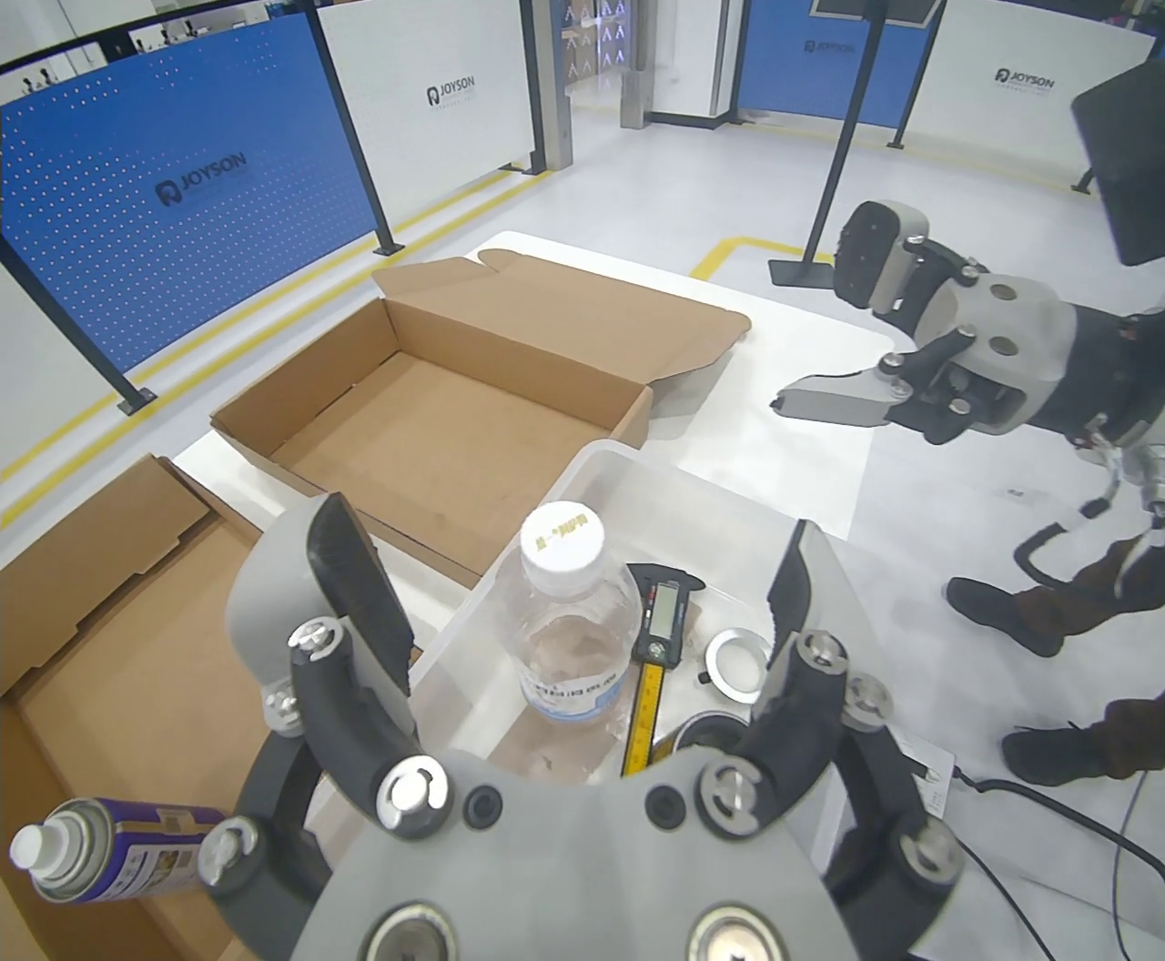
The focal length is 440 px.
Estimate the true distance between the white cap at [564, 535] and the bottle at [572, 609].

~3.4 cm.

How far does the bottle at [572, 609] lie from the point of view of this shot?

~16.5 cm.

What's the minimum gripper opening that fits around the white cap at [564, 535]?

~2.7 cm.

